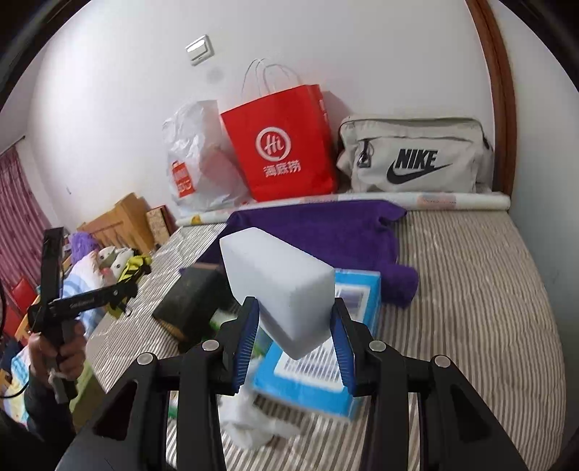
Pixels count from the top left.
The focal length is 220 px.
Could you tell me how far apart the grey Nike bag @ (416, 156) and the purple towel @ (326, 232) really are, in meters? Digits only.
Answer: 0.242
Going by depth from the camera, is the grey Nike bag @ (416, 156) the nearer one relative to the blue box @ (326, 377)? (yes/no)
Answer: No
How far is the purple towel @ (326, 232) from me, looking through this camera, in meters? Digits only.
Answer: 0.415
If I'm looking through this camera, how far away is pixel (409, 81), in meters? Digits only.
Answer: 0.378
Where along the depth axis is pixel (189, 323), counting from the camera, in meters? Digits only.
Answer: 0.261
